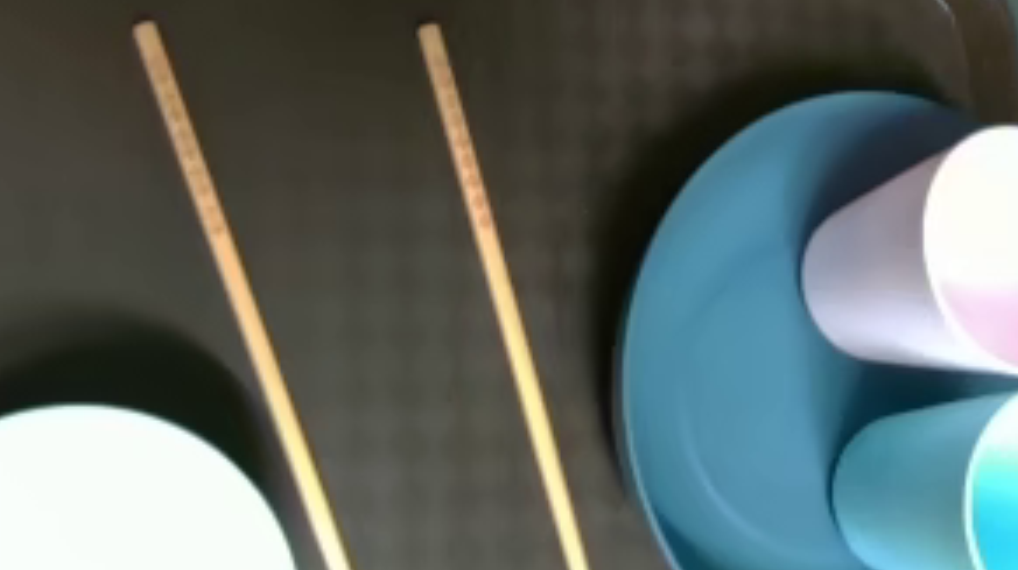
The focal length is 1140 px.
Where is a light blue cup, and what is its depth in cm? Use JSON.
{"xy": [1002, 491], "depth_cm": 37.1}
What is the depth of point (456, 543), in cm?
36.8
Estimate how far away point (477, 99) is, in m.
0.393
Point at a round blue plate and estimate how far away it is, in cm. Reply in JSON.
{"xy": [746, 400], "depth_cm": 40.1}
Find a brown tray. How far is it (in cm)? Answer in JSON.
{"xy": [645, 15], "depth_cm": 41.6}
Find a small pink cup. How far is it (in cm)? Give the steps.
Location: (963, 264)
Edge pixels: (963, 141), (963, 368)
Apparent size = 368 - 141 = 227 px
Physical size ≈ 6.8 cm
Distance = focal length · physical size / apparent size = 1140 · 6.8 / 227 = 34.1 cm
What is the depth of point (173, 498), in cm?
31.9
